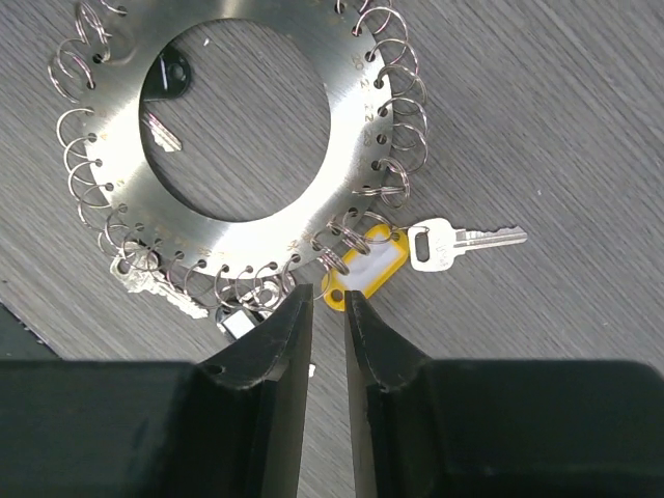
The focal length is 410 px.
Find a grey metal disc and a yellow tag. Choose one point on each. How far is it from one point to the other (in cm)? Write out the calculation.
Grey metal disc: at (256, 243), depth ≈ 18.8 cm
Yellow tag: at (371, 270), depth ≈ 18.8 cm
Offset in the image plane ≈ 5.5 cm
Depth offset = 18.8 - 18.8 = 0.0 cm
Straight-line distance = √(offset in the image plane² + depth offset²) = √(5.5² + 0.0²) = 5.5 cm
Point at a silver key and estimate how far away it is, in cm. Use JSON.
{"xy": [448, 243], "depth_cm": 18.3}
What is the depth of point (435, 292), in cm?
18.9
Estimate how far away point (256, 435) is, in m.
0.056
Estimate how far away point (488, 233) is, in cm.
18.1
